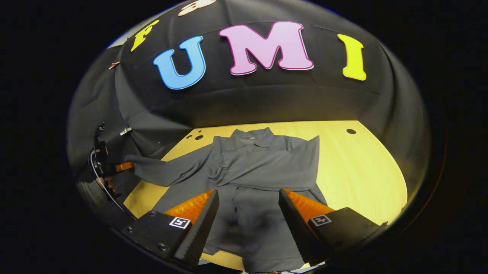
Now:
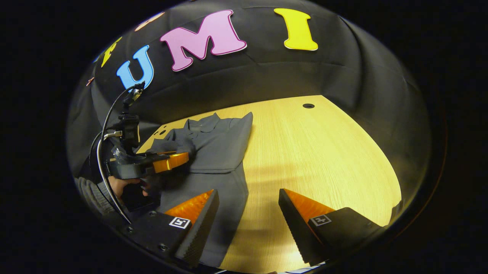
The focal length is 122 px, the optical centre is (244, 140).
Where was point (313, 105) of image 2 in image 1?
[355, 132]
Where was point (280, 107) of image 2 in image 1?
[329, 130]
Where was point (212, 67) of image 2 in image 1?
[274, 80]
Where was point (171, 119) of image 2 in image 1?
[209, 124]
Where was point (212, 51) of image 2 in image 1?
[280, 63]
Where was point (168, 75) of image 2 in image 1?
[221, 77]
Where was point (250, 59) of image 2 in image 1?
[312, 80]
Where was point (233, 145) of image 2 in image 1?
[308, 166]
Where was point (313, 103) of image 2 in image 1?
[354, 129]
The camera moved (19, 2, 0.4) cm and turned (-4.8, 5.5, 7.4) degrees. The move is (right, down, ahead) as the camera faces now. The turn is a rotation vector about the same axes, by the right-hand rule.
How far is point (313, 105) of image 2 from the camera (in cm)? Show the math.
Match in image 1: (355, 132)
Lens distortion: too large to triangulate
Depth by eye ≈ 46.6 cm
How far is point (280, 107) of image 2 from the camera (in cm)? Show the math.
Match in image 1: (329, 130)
Lens distortion: too large to triangulate
Depth by eye ≈ 51.7 cm
